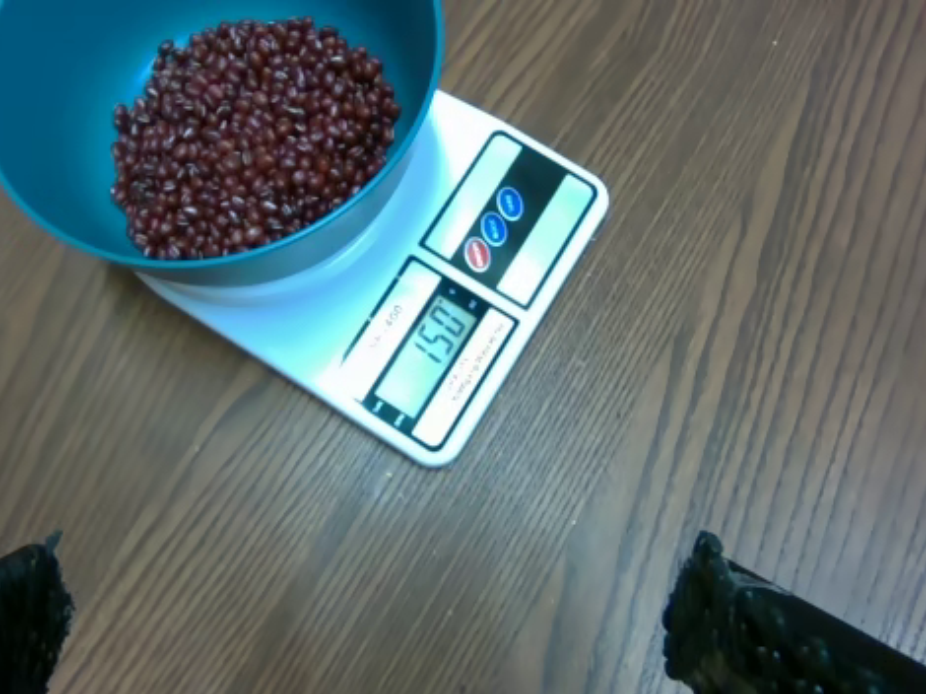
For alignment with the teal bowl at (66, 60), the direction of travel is left.
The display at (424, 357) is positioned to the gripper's right.
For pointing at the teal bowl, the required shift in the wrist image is up.
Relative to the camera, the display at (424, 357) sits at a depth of 10.8 in.
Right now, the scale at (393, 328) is 7.4 in from the gripper tips.
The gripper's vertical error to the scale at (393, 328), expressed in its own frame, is 1.5 in down.
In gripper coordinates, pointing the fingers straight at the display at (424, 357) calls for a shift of 0.8 in right and 1.9 in down.
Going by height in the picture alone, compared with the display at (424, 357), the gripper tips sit lower.
